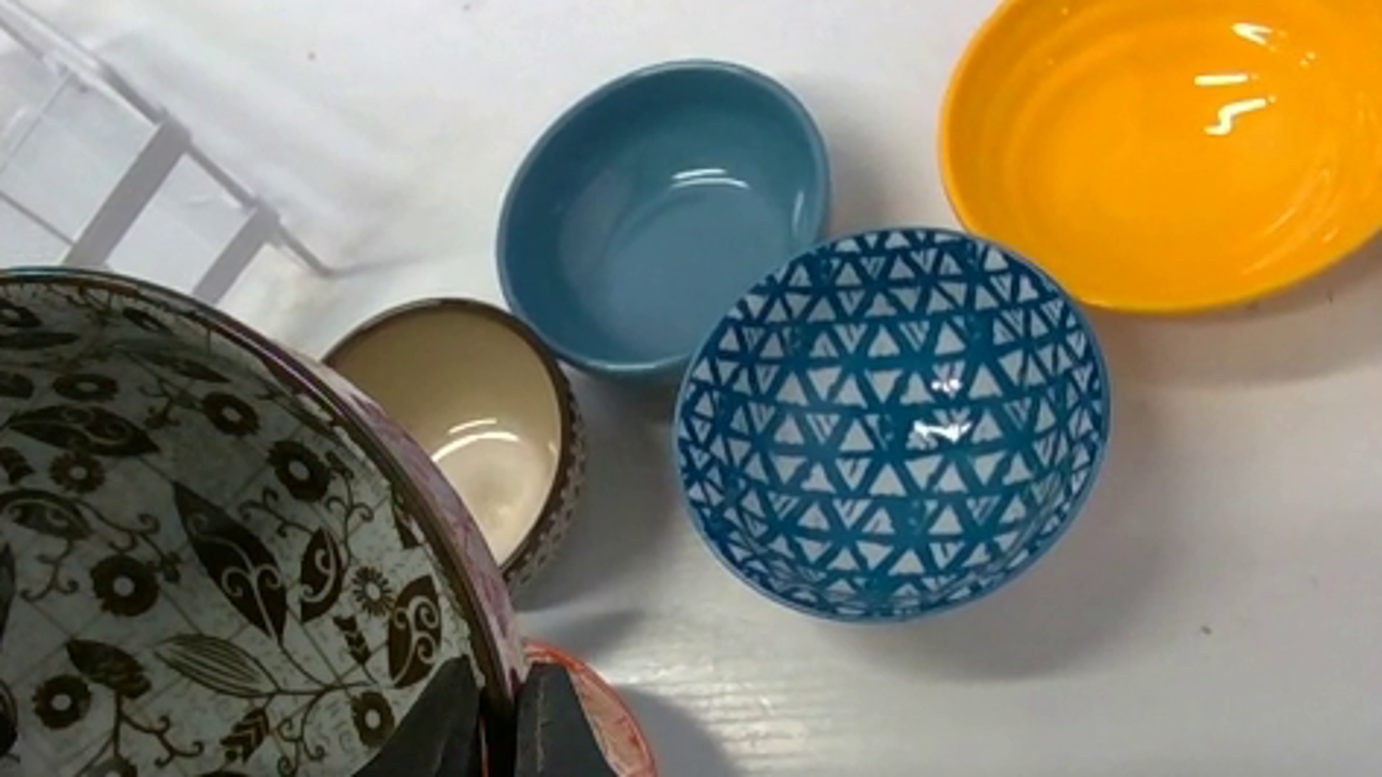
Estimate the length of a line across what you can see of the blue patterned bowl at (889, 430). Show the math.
Physical size ≈ 11.6 cm
Edges: (741, 577), (1043, 276)
Apparent size = √((1043 − 741)² + (577 − 276)²) = 426 px
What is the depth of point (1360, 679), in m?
0.30
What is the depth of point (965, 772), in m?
0.34
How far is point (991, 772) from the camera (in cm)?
33.5
